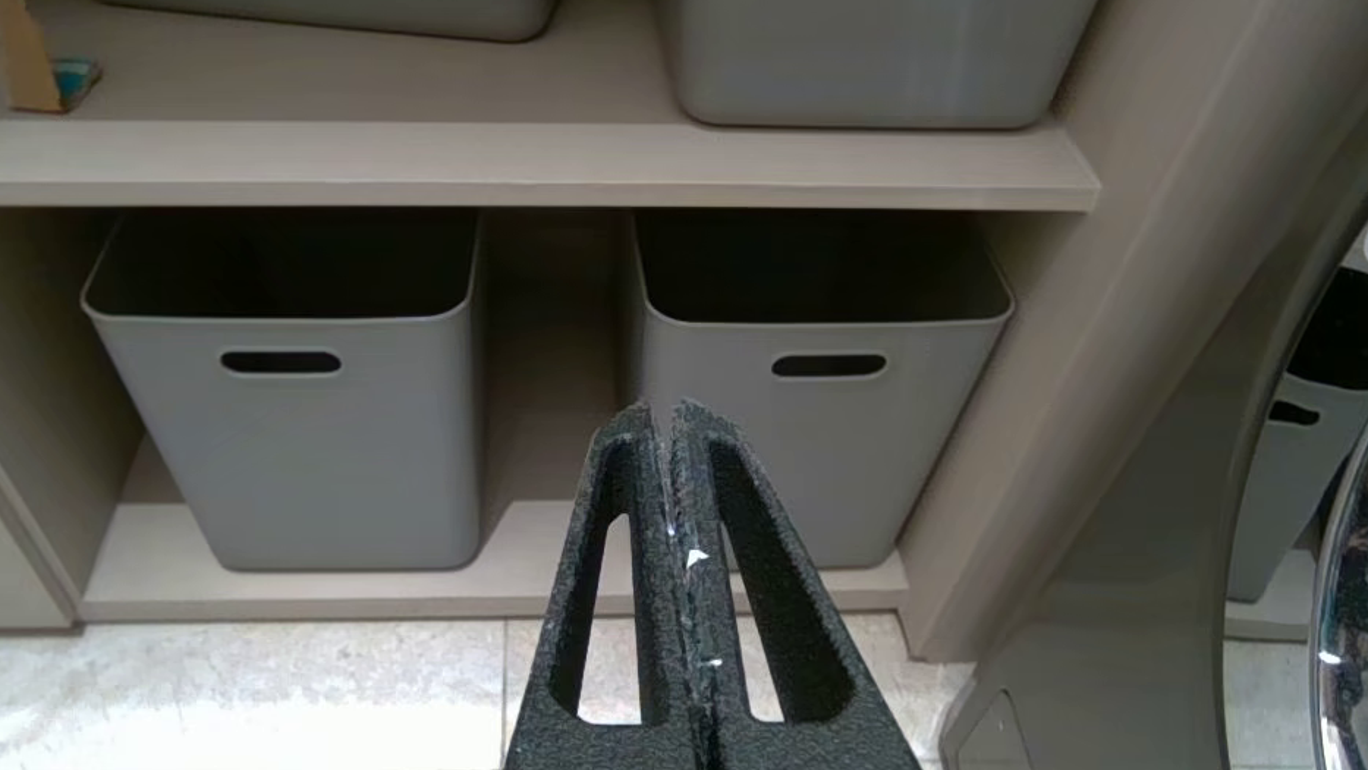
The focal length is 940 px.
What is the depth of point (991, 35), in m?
0.516
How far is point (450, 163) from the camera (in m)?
0.529
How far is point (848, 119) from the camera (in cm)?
55.6
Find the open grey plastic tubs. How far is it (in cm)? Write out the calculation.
Position in the image: (289, 373)
Endpoints: (128, 389), (477, 389)
Size in pixels = 477 - 128 = 349 px
Physical size ~ 23.8 cm
Depth = focal length * physical size / size in pixels = 940 * 23.8 / 349 = 64.1 cm
